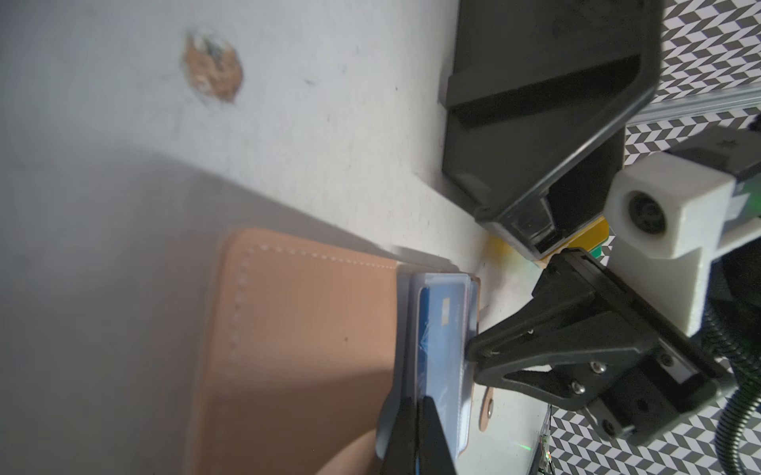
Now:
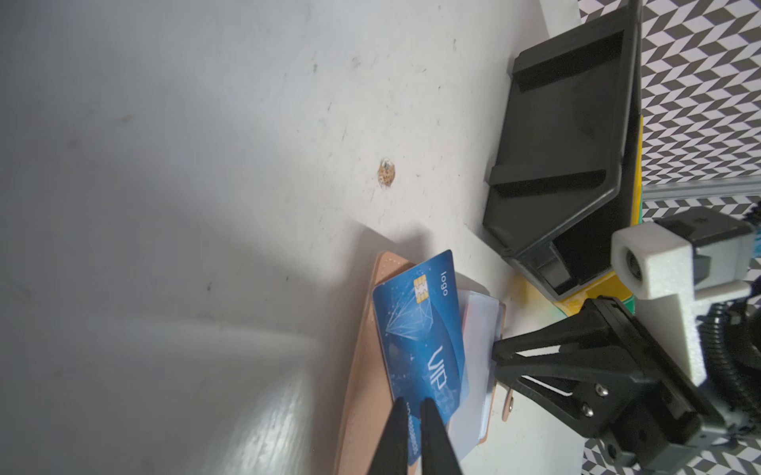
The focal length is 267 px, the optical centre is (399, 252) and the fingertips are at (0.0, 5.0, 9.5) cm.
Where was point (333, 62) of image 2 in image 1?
out of view
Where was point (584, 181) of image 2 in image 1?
[598, 83]
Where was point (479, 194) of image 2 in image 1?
[433, 123]
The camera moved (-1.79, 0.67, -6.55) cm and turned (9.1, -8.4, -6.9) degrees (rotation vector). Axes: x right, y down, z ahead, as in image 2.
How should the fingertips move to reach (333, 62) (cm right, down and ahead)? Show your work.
Match in image 1: out of view, so can't triangulate
Depth ≈ 10.2 cm
Right of the camera ≈ -2.6 cm
Down from the camera ≈ -6.8 cm
Offset = (right, down, depth) - fingertips = (-2.6, -6.8, 10.2) - (0.0, 5.0, 9.5) = (-2.6, -11.8, 0.7) cm
Would closing now pinch that exact spot? no
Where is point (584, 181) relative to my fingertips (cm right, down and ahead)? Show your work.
Match in image 1: (598, 83)
Lens distortion: small
Without the rotation = (598, 83) rotated by (-9.1, 8.4, 6.9) degrees = (665, 147)
Parallax in x = 665 - 584 = 81 px
Pixels from centre = 665 - 399 = 266 px
Depth = (focal length * move right - pixels from centre * move ahead) / parallax = (267 * (-1.79) - 266 * (-6.55)) / 81 = (-477.93 - (-1742.3)) / 81 = 1264.37 / 81 = 15.6 cm
Right of the camera ≈ 10.7 cm
Down from the camera ≈ -3.9 cm
Offset = (right, down, depth) - fingertips = (10.7, -3.9, 15.6) - (0.0, 5.0, 9.5) = (10.7, -8.9, 6.1) cm
Would closing now pinch that exact spot? no
